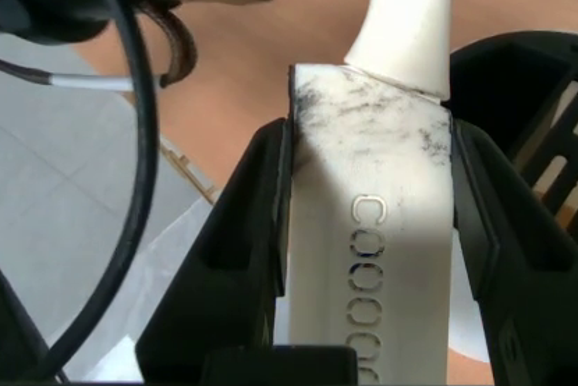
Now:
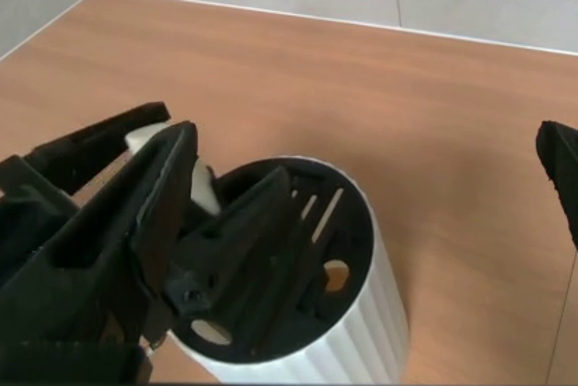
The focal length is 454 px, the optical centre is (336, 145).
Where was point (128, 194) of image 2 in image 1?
on the gripper
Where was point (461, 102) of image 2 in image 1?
out of view
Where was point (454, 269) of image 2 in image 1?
out of view
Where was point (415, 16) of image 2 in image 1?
out of view
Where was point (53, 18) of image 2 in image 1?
out of view
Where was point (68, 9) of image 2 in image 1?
out of view
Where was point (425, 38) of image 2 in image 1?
out of view
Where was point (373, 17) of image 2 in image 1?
out of view
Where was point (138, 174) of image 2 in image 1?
on the gripper
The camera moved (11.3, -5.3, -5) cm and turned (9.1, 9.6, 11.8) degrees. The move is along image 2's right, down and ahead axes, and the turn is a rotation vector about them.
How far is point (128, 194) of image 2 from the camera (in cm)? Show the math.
In image 1: it moves with the camera, so can't triangulate
Depth ~ 9.3 cm
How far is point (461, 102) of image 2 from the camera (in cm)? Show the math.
In image 1: out of view, so can't triangulate
Depth ~ 64.9 cm
